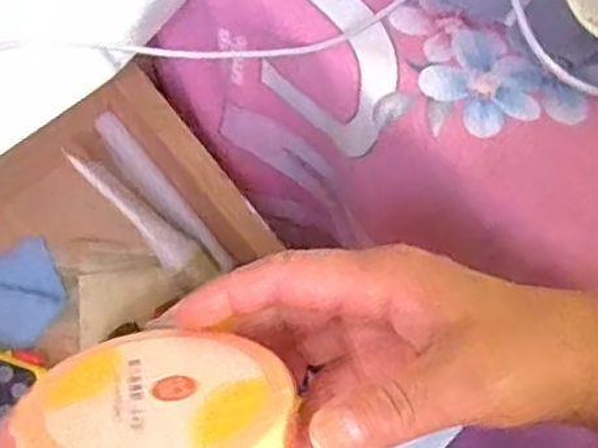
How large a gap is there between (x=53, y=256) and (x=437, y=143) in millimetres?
273

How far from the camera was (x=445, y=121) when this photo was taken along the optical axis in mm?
338

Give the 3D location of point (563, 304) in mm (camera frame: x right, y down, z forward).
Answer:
(83, 25, 243)

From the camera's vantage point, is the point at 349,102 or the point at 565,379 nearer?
the point at 565,379

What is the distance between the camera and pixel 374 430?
215mm

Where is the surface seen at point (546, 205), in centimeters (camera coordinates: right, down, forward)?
(10.3, -0.8, 32.3)

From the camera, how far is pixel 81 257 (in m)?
0.49

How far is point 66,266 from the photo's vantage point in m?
0.49

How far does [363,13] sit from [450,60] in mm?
46

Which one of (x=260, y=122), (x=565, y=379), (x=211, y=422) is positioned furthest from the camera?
(x=260, y=122)

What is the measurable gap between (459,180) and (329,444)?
15.7 cm

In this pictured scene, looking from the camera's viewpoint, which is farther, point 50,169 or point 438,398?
point 50,169

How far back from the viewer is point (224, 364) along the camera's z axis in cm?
23.9

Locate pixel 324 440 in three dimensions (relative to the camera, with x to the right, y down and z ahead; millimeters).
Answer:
(7, 60, 212)

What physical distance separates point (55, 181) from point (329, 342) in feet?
0.90

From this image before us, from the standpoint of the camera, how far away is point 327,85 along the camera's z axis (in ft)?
1.19

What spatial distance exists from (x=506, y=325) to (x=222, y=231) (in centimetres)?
24.1

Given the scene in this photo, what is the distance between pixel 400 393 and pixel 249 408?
0.141 feet

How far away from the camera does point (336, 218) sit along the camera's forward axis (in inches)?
16.45

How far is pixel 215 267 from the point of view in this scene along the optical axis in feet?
1.52

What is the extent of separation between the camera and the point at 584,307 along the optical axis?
0.24m

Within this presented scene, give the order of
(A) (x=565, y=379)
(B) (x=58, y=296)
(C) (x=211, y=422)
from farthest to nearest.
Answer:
(B) (x=58, y=296)
(A) (x=565, y=379)
(C) (x=211, y=422)

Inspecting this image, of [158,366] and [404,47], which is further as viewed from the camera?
[404,47]
